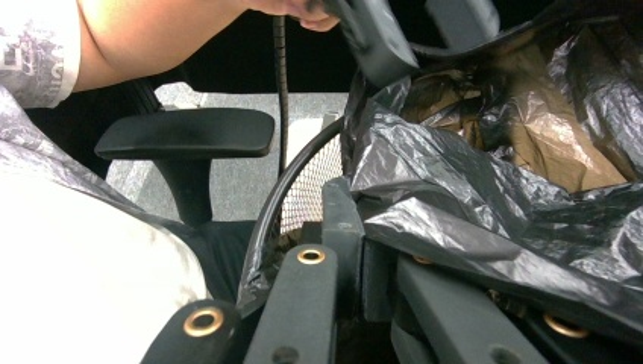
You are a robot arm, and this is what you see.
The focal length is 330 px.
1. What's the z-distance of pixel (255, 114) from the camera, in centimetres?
50.1
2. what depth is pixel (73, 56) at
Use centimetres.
32.9
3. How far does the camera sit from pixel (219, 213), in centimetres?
123.2
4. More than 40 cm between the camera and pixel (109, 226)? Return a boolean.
false
